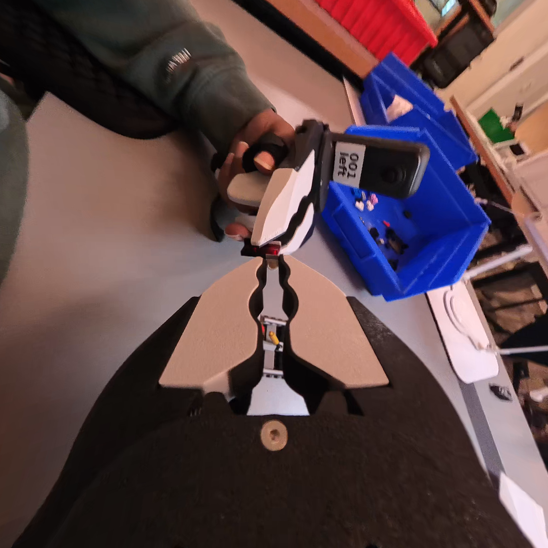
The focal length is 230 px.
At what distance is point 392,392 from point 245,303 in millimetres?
56

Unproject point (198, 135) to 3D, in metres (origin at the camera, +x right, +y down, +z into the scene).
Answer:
(-0.095, -0.175, 0.289)

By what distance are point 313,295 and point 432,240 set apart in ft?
1.665

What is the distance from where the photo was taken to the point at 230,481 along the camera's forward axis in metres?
0.043

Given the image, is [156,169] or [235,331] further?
[156,169]

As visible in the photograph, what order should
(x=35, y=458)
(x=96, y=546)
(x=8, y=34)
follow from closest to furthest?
(x=96, y=546), (x=35, y=458), (x=8, y=34)

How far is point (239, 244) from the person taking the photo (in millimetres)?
253

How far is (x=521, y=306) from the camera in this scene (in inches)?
105.61

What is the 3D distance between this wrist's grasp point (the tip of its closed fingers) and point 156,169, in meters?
0.180

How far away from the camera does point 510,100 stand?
3.572m

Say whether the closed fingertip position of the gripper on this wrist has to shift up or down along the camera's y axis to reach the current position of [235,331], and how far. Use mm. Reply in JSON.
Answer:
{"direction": "down", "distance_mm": 28}

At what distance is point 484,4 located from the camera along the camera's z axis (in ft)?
6.789

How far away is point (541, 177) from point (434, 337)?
278 mm

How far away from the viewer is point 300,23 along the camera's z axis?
50.6cm

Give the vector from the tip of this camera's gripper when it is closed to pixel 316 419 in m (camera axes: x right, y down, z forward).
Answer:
(0.010, 0.041, -0.092)

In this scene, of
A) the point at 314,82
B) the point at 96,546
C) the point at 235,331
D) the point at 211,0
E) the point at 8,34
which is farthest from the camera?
the point at 314,82

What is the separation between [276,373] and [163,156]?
0.822 feet

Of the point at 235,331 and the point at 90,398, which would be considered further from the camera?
the point at 90,398

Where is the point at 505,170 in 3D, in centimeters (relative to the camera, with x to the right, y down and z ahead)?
(155.4, -69.8, 154.6)

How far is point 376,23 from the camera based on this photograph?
1.852 feet

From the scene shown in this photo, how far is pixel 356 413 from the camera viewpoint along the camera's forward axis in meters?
0.059

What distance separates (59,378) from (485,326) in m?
0.667

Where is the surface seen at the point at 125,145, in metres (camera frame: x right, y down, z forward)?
(-0.147, -0.127, 0.229)

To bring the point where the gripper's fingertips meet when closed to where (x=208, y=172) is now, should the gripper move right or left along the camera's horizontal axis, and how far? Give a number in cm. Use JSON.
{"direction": "left", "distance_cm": 7.7}

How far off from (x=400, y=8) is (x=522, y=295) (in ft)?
10.777

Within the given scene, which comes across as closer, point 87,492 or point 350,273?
point 87,492

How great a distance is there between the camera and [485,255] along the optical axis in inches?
65.09
